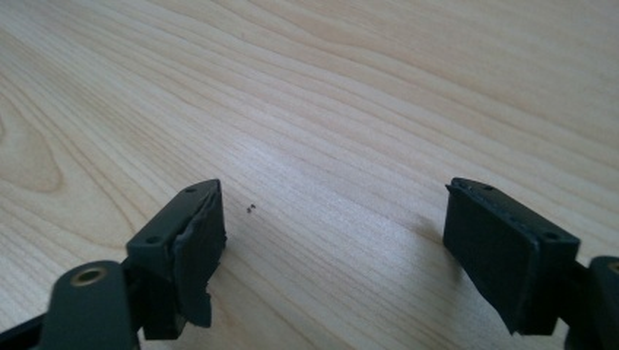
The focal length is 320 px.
- Estimate the camera's range to pixel (305, 299). I need it in millimeters.
- 95mm.
- How far is pixel (18, 37) from me, looking through this camera? I need it in millimeters.
- 154mm.
- Given pixel (510, 26) and pixel (548, 145), return the one closer to the camera.
- Pixel (548, 145).
- Distance from camera to pixel (488, 267): does it exceed 40mm? (yes/no)
- Yes.
- How far does pixel (460, 271) lie from the point of view of this shot? I need it in millimeters.
- 101mm.
- Please tell me the depth of pixel (375, 73) as seen from the camera. I need it in millimeters.
- 144mm.
